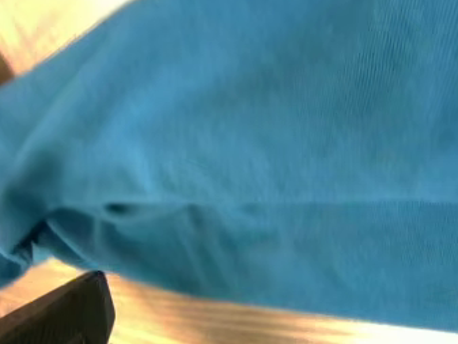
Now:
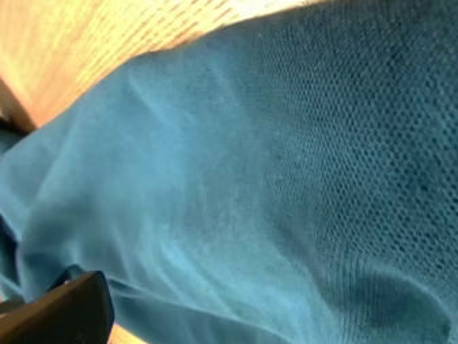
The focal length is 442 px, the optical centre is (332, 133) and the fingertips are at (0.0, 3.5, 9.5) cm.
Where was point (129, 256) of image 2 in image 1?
[150, 165]
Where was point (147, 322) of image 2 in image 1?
[142, 260]
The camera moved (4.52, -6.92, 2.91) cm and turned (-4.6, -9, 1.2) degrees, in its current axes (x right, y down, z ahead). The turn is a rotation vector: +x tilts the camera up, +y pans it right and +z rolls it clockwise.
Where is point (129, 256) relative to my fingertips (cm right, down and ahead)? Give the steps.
Match in image 1: (150, 165)
Lens distortion: small
Corrected for the turn = (150, 165) rotated by (4.6, 9, -1.2) degrees = (228, 132)
Disparity in y = 132 - 256 = -124 px
Pixels from centre = 132 - 133 = -1 px
Depth = (focal length · move down - pixels from centre · move ahead) / disparity = (442 · (-6.92) - (-1) · 2.91) / (-124) = (-3058.64 - (-2.91)) / (-124) = -3055.73 / (-124) = 24.6 cm
Right of the camera = (x - centre x) · depth / focal length = (129 - 332) · 24.6 / 442 = -11.3 cm
Down from the camera = (y - centre y) · depth / focal length = (256 - 133) · 24.6 / 442 = 6.8 cm
Offset = (right, down, depth) - fingertips = (-11.3, 6.8, 24.6) - (0.0, 3.5, 9.5) = (-11.3, 3.3, 15.1) cm
Would closing now pinch that exact spot? no
